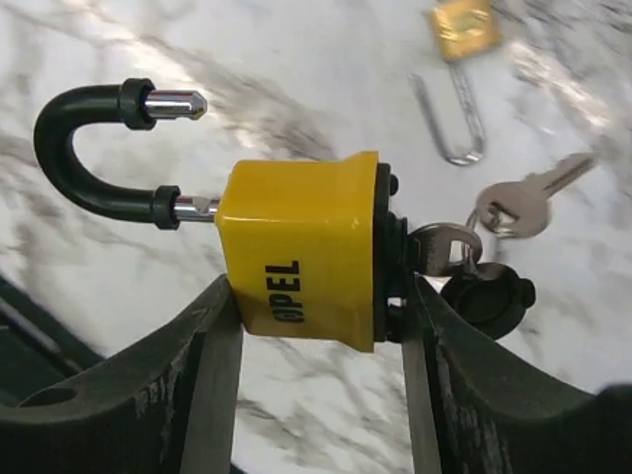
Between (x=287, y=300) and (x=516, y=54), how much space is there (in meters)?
0.211

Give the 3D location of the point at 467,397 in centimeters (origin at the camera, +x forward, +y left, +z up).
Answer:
(7.2, -1.9, -2.0)

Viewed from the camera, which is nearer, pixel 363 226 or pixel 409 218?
pixel 363 226

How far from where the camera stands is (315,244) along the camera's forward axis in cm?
11.9

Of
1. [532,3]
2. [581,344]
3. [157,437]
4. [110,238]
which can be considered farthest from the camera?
[110,238]

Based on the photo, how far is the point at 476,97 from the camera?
28.8cm

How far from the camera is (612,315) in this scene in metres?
0.302

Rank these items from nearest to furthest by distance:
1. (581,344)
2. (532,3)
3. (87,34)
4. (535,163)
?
1. (532,3)
2. (535,163)
3. (581,344)
4. (87,34)

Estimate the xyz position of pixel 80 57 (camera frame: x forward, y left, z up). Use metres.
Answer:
(0.338, 0.139, 0.106)

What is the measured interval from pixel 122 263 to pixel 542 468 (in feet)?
1.158

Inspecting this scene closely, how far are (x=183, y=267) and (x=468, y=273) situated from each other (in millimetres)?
250

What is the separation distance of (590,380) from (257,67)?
0.842 ft

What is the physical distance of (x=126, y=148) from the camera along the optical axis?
34.8 centimetres

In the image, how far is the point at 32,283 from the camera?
1.297 feet

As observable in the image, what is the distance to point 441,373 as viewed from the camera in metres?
0.090

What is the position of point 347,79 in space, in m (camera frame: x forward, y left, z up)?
(0.302, -0.017, 0.085)

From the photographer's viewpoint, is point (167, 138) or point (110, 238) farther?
point (110, 238)

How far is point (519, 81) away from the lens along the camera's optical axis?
280mm

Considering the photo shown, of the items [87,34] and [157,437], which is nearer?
[157,437]

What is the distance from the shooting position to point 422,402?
11.1 centimetres

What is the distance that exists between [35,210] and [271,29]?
198 mm

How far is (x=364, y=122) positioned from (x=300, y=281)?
19.7 cm

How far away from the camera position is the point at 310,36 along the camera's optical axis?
0.301 meters
